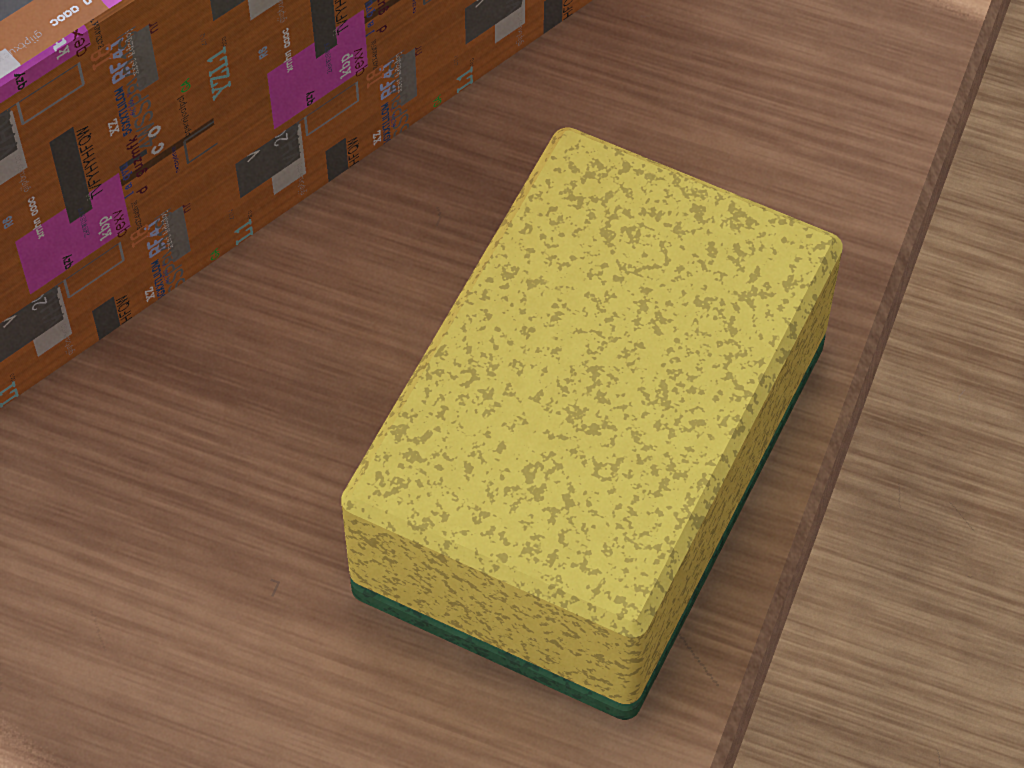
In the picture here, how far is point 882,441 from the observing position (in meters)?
1.39

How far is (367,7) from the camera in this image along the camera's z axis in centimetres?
50.7

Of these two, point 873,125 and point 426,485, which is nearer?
point 426,485

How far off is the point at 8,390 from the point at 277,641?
0.07m

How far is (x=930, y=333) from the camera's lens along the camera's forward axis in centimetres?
141.8

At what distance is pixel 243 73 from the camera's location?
494 mm

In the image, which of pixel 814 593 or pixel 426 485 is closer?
pixel 426 485

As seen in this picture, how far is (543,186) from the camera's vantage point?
19.59 inches

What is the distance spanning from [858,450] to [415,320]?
87.9cm

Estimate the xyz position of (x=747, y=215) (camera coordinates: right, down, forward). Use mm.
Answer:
(42, -30, 495)

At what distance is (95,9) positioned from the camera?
0.45 meters

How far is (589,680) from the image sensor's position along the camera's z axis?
1.572 ft

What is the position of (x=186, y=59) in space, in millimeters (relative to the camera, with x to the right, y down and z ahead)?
(-56, -56, 478)

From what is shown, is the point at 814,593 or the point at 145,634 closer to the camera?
the point at 145,634

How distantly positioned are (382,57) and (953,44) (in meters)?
0.12

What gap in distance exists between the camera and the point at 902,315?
1423mm

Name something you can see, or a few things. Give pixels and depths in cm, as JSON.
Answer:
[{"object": "sponge", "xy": [590, 420], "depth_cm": 47.4}]

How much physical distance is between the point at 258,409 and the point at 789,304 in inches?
4.04
